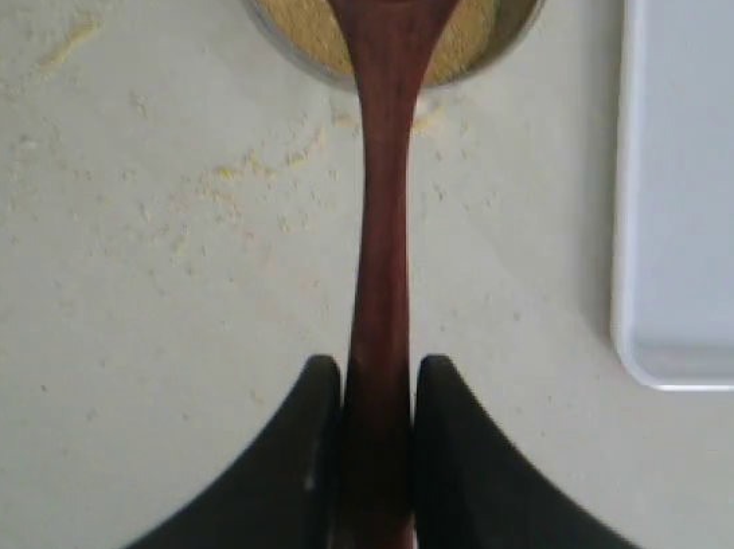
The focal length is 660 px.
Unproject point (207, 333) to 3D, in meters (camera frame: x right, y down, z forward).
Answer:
(-0.075, 0.028, 0.317)

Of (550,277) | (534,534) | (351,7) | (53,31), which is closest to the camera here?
(534,534)

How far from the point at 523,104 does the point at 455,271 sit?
9.7cm

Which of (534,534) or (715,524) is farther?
(715,524)

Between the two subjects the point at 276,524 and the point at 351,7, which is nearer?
the point at 276,524

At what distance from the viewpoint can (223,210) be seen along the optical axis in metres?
0.316

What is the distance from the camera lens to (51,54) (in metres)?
0.298

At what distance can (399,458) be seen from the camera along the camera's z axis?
10.0 centimetres

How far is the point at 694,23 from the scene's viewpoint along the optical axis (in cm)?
36.2

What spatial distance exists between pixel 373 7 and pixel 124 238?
0.224 meters

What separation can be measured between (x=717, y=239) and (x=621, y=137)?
8.3 centimetres

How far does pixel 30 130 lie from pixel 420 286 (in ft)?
0.639

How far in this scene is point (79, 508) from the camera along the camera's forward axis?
1.019 feet

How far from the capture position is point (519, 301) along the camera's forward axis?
0.349 m

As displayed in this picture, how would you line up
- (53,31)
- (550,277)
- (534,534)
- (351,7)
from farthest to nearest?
(550,277)
(53,31)
(351,7)
(534,534)

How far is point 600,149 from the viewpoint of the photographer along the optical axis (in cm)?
35.4

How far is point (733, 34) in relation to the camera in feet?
1.204

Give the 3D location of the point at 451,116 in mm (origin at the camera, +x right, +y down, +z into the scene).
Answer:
(43, -82, 336)

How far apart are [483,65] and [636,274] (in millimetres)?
158

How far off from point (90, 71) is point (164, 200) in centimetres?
6.7

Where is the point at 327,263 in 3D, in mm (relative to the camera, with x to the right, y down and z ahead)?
(-20, -5, 327)

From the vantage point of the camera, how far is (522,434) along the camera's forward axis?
35.2 cm

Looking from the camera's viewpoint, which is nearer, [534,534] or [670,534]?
[534,534]
